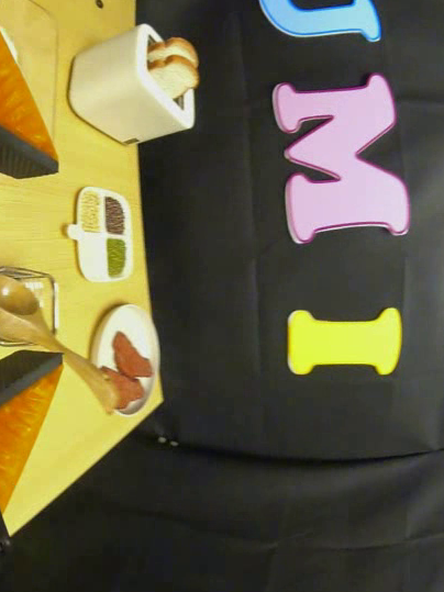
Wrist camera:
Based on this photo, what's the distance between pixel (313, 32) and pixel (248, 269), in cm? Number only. 58.5
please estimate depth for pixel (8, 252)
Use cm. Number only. 35.8
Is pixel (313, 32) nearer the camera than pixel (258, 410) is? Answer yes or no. yes
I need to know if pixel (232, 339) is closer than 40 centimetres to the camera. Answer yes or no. no
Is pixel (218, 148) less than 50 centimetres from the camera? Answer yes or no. no
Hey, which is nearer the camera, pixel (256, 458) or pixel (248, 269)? pixel (248, 269)
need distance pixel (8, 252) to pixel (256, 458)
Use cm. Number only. 87.8
